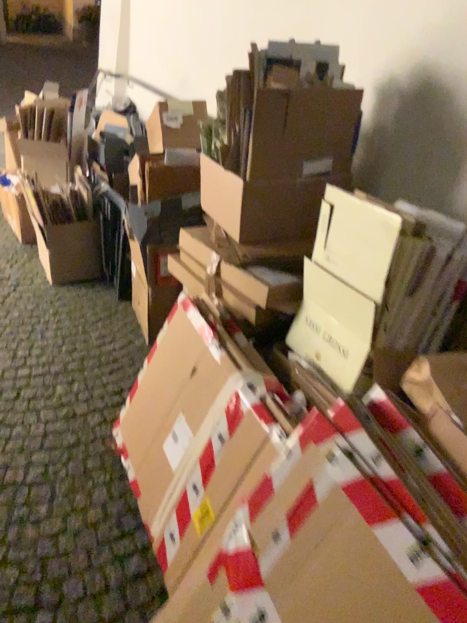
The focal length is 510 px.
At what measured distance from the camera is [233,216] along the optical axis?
1609 mm

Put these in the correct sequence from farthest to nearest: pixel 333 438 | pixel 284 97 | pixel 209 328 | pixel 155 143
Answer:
pixel 155 143, pixel 209 328, pixel 284 97, pixel 333 438

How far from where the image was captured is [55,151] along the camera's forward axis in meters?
3.11

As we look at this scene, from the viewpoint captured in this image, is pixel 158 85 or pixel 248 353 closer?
pixel 248 353

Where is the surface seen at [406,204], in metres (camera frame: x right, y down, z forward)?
(0.56, -0.32, 1.64)

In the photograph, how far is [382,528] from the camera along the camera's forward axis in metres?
0.67

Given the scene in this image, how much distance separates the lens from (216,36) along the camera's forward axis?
9.18 ft

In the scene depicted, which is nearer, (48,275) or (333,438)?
(333,438)

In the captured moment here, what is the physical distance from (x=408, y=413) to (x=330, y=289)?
1.89 ft

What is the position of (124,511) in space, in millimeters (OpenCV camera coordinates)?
(-339, 644, 1596)

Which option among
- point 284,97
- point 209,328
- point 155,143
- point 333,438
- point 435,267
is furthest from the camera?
point 155,143

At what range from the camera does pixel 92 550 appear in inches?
57.4

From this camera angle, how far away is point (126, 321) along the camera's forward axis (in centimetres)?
263

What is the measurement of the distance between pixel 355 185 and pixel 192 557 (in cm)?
128

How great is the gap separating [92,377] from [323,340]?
1173 millimetres

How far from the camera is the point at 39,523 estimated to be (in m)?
1.53

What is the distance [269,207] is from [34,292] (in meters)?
1.80

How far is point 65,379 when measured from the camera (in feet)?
7.09

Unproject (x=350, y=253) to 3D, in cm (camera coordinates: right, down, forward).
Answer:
(30, -13, 129)

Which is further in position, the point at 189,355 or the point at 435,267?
the point at 189,355

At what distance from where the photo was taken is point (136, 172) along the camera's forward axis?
281 cm

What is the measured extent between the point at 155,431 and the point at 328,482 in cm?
88

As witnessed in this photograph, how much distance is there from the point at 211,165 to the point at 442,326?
0.95 metres
